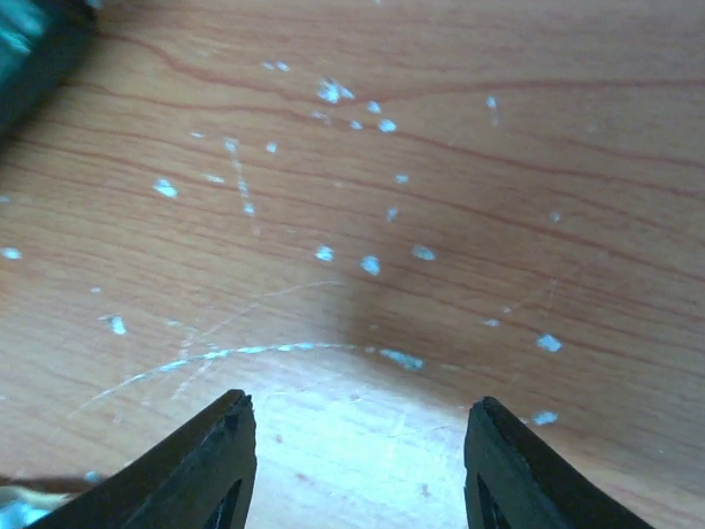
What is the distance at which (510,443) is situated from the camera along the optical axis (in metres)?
0.069

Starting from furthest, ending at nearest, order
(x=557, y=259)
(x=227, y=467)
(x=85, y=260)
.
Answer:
(x=85, y=260), (x=557, y=259), (x=227, y=467)

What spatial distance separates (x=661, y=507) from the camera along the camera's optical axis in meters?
0.097

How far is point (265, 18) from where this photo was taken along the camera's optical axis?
0.114 m

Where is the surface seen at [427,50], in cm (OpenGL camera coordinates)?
(1.7, 4.9, -10.2)

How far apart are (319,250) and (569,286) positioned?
0.197ft

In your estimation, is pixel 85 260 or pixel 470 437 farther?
pixel 85 260

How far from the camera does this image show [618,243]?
0.309ft

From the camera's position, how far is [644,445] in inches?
3.81

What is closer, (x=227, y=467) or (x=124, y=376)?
(x=227, y=467)

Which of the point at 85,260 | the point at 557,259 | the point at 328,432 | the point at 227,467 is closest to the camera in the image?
the point at 227,467

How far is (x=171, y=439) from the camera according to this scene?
0.068 m

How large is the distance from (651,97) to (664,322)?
0.047m

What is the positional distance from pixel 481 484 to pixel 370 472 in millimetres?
43

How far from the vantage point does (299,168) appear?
0.379 ft

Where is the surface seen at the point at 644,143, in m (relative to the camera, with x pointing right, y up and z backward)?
(0.060, 0.025, -0.091)

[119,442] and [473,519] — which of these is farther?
[119,442]

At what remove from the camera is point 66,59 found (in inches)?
5.04

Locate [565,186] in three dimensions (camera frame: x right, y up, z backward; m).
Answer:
(0.046, 0.017, -0.096)

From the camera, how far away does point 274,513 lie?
0.130m

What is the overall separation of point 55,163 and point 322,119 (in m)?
0.091

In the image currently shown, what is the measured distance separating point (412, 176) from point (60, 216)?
11.4 centimetres
